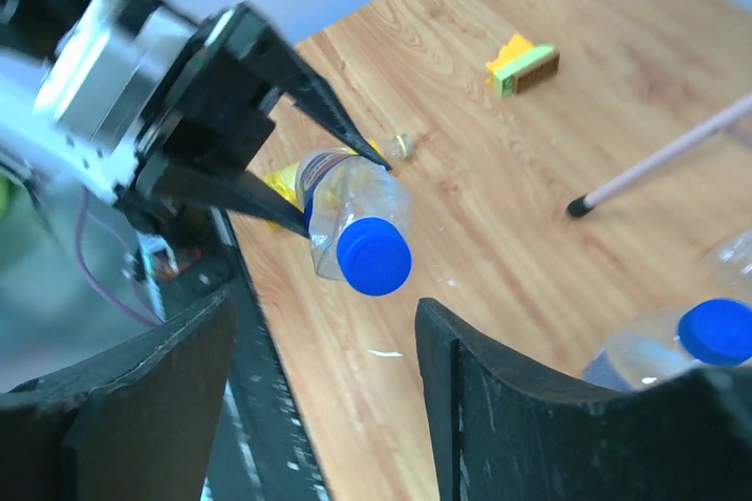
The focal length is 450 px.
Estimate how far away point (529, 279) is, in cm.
48.0
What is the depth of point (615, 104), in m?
0.55
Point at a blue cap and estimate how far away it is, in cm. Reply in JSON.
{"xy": [372, 245], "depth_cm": 18.3}
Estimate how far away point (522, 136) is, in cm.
56.3
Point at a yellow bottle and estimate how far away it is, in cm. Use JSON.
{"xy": [396, 147], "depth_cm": 60.9}
